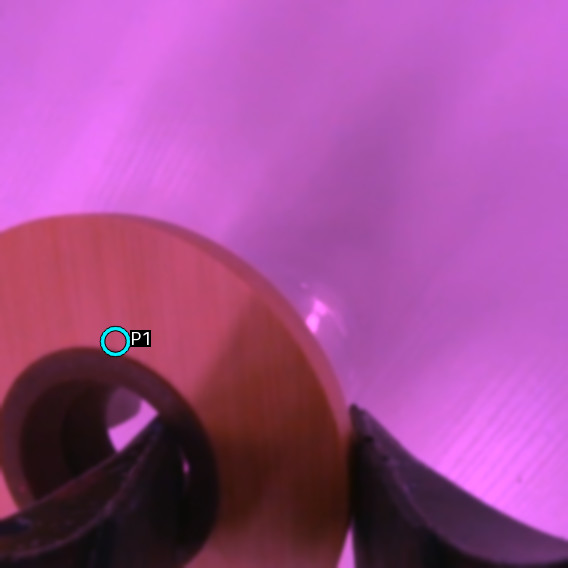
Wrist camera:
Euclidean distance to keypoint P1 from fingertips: 2 in
